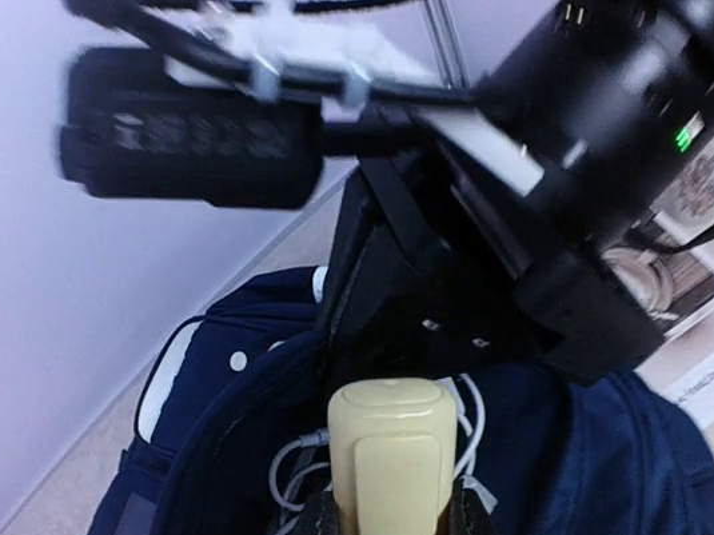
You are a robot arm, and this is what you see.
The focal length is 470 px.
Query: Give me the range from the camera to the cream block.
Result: The cream block is at a depth of 3.0 in.
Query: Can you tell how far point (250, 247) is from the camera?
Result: Looking through the camera, point (250, 247) is about 23.2 in away.
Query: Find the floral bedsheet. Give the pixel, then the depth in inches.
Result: No floral bedsheet in view, so I can't say.
